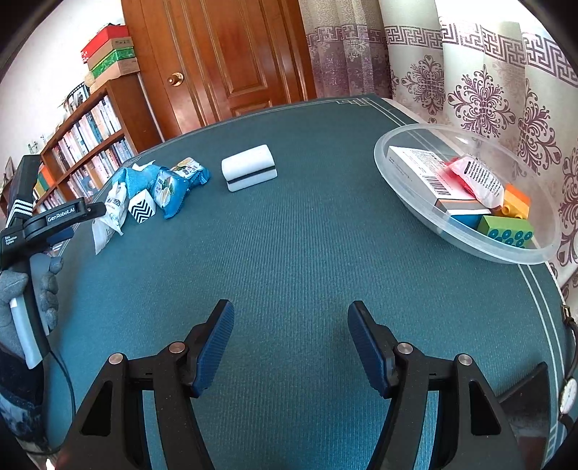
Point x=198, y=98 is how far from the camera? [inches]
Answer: 32.3
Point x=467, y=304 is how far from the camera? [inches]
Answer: 4.5
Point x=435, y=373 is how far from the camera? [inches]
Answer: 2.4
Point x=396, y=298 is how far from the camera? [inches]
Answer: 5.2
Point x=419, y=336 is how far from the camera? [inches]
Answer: 4.4
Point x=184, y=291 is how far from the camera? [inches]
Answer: 6.7
